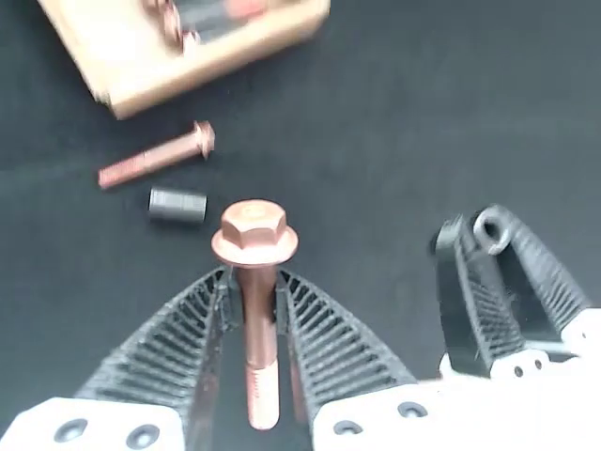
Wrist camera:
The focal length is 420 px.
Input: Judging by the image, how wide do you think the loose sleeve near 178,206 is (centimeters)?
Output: 2.0 centimeters
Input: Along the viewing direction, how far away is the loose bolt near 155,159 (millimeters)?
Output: 282 millimeters
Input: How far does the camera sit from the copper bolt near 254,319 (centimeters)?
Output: 13.0 centimeters
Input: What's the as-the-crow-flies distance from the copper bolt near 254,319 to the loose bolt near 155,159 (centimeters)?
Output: 18.8 centimeters
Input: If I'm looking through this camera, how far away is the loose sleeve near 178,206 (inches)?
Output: 11.1 inches
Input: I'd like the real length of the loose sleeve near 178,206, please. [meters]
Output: 0.037 meters
